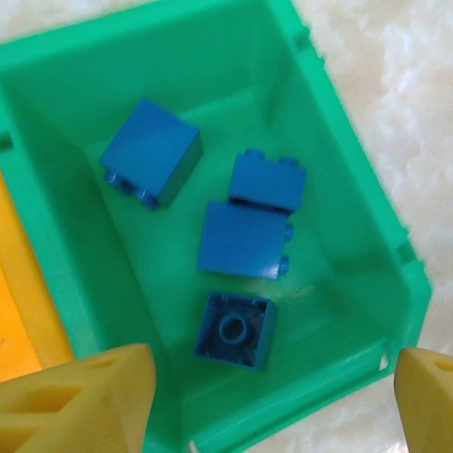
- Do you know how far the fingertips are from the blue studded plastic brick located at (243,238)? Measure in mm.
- About 81 mm
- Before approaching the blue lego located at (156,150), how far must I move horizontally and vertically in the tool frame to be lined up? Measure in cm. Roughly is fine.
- 6 cm left and 3 cm up
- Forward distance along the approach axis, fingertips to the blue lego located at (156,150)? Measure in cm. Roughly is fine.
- About 10 cm
